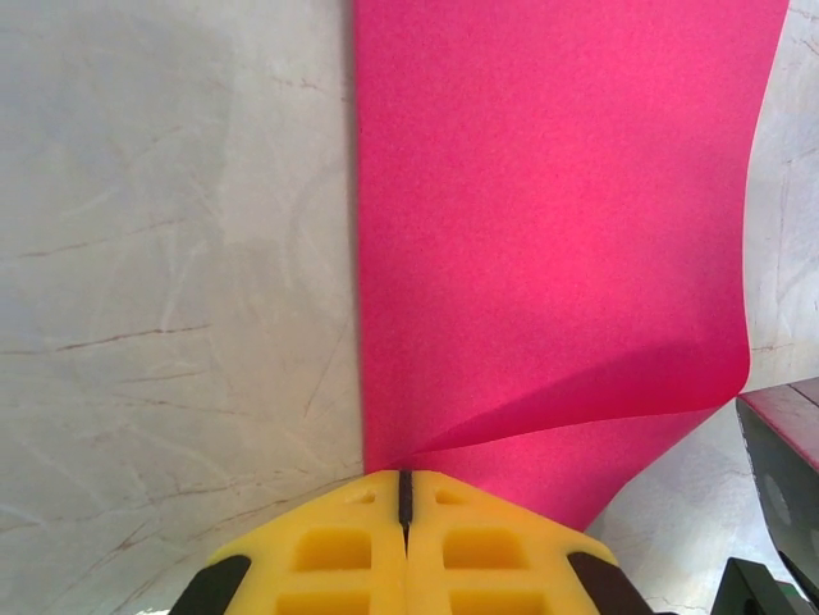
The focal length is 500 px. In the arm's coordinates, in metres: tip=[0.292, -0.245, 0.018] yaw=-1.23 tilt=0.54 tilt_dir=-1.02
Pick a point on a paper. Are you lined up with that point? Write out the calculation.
Paper: pixel (556, 147)
Going straight down, the gripper lands at: (400, 492)
Gap right in the image ≈ 0.030 m
Gap up in the image ≈ 0.061 m
Image right, in the arm's axes = (cos(yaw), sin(yaw)) = (cos(-1.23), sin(-1.23)) = (0.334, -0.942)
Image up, in the arm's axes = (-sin(yaw), cos(yaw)) = (0.942, 0.334)
Move = gap right × image right + gap up × image up = 0.030 × (0.334, -0.942) + 0.061 × (0.942, 0.334) = (0.067, -0.008) m
Target = tip + move = (0.292, -0.245) + (0.067, -0.008) = (0.359, -0.253) m
Length of the move = √(0.067² + (-0.008)²) = 0.067 m
Lined up (within 0.02 m)? 0.067 ≥ 0.02, so no
